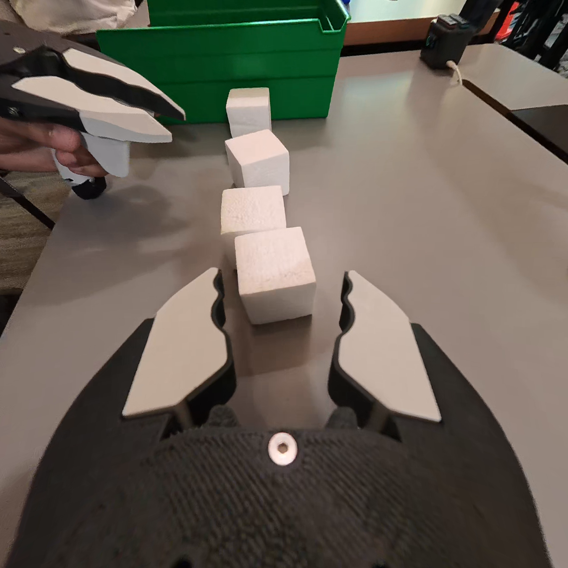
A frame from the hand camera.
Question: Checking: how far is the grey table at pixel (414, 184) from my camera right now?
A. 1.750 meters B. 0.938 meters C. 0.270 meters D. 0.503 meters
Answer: C

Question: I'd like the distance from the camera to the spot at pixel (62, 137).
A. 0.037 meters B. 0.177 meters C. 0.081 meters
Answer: B

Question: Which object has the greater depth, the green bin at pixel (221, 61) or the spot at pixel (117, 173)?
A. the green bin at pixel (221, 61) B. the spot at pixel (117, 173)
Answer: A

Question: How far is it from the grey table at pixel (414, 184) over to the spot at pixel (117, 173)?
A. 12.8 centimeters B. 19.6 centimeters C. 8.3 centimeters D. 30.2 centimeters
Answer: D

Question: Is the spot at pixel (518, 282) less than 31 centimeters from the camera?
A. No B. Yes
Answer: B

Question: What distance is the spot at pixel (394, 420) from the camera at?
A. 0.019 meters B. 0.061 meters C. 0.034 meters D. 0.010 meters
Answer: B

